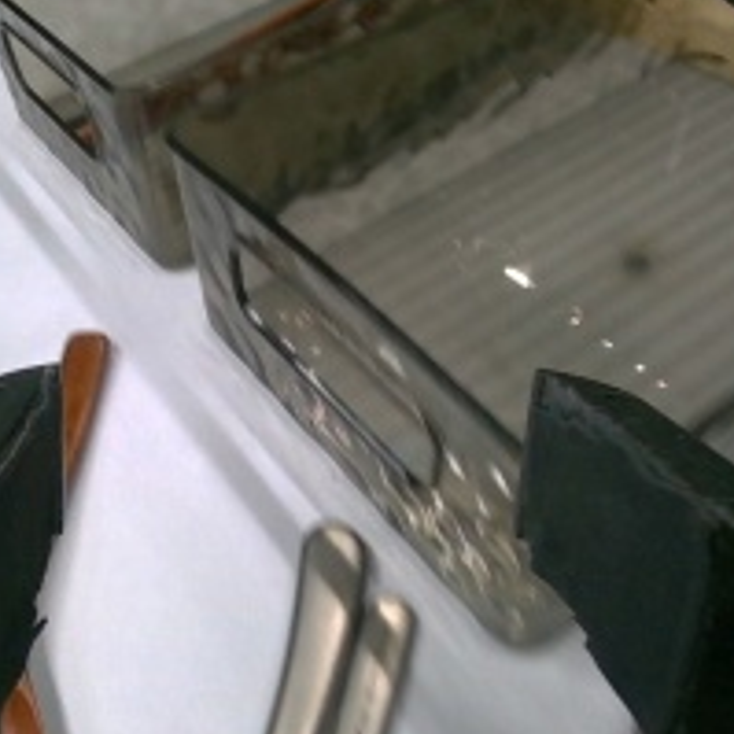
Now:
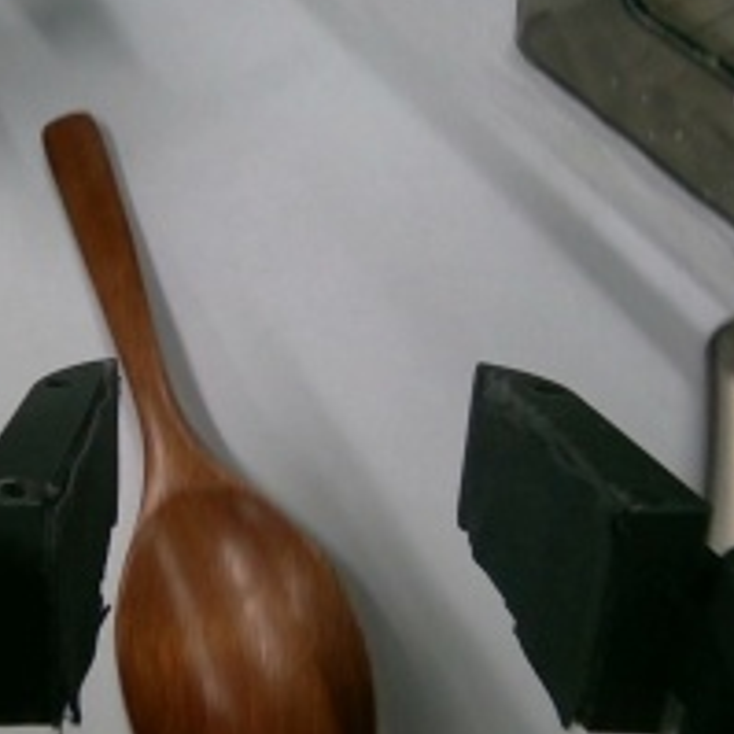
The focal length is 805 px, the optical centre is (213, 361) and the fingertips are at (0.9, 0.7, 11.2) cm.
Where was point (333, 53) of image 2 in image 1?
[86, 322]
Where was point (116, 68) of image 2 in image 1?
out of view
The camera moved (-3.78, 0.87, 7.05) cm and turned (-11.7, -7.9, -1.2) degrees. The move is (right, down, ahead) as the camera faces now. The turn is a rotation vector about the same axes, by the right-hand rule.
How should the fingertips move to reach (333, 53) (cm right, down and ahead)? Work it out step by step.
Match in image 1: (86, 322)
Lens distortion: small
Corrected for the turn = (86, 322) rotated by (11.7, 7.9, 1.2) degrees = (199, 153)
Shift in x = 199 − 333 = -134 px
Pixels from centre = 199 − 213 = -14 px
Depth = (focal length × move right − pixels from centre × move ahead) / shift = (805 × (-3.78) − (-14) × 7.05) / (-134) = (-3042.9 − (-98.7)) / (-134) = -2944.2 / (-134) = 22.0 cm
Right of the camera = (x − centre x) × depth / focal length = (333 − 213) × 22.0 / 805 = 3.3 cm
Down from the camera = (y − centre y) × depth / focal length = (53 − 361) × 22.0 / 805 = -8.4 cm
Offset = (right, down, depth) − fingertips = (3.3, -8.4, 22.0) − (0.9, 0.7, 11.2) = (2.4, -9.1, 10.8) cm
If I closed now, would that point be between the fingertips? no
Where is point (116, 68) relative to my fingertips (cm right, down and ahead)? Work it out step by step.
Match in image 1: out of view, so can't triangulate
Estimated depth ≈ 23.7 cm
Right of the camera = (x − centre x) × depth / focal length = (116 − 213) × 23.7 / 805 = -2.9 cm
Down from the camera = (y − centre y) × depth / focal length = (68 − 361) × 23.7 / 805 = -8.6 cm
Offset = (right, down, depth) − fingertips = (-2.9, -8.6, 23.7) − (0.9, 0.7, 11.2) = (-3.8, -9.3, 12.5) cm
If I closed now, would that point be between the fingertips? no
